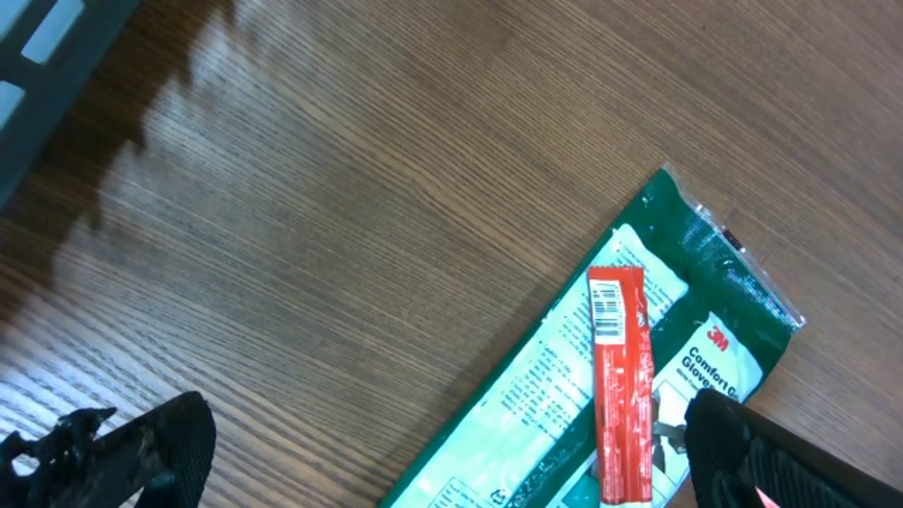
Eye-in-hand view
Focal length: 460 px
The side-to-side move that centers the gripper on the package @ (510,456) is 1.2 inches to the right.
In the camera picture, the jaws need to travel toward the package @ (510,456) by going down.
The TCP must translate sideways to align with the red packet @ (622,347), by 3.4 inches to the right.
The fingertips would draw even with the red packet @ (622,347) after a forward move of 4.5 inches.
